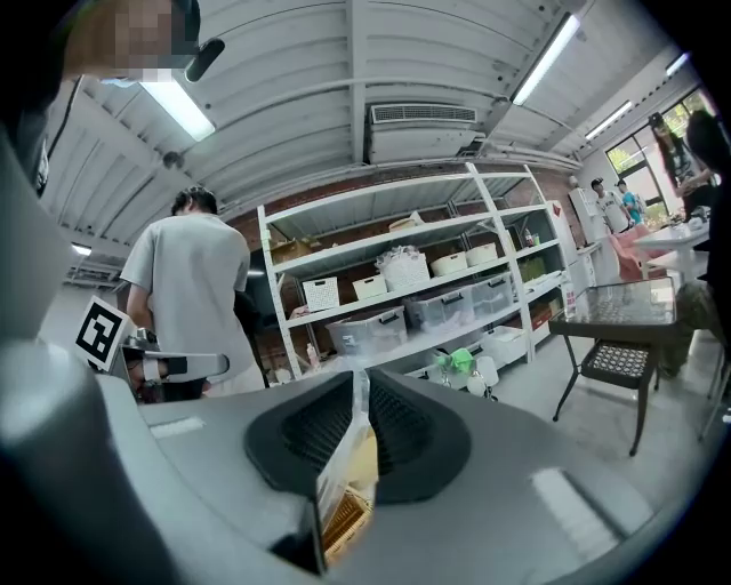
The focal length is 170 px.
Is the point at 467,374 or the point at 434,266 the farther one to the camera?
the point at 434,266

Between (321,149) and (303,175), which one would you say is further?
(303,175)

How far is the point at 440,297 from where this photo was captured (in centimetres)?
115.0

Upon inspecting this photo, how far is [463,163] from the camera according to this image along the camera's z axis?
190.6 cm

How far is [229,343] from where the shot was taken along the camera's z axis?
1.742ft

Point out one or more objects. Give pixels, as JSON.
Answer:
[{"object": "thin pale strip", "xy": [363, 394]}]

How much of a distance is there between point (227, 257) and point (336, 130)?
187.7cm

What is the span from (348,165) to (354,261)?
1.201m

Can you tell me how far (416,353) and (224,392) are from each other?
4.536ft

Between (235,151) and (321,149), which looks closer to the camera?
(235,151)

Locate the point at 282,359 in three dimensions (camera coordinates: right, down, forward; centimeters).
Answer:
(-87.5, 78.4, 176.5)

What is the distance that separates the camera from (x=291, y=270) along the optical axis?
129.6 cm

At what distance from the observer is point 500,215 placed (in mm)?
1236

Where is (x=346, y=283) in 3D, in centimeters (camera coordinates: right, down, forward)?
(-15.6, -5.5, 183.8)

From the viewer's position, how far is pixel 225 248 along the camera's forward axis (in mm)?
564

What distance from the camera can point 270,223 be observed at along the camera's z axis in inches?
49.98

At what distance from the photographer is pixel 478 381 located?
87.2 centimetres

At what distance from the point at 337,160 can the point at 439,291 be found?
2058 millimetres
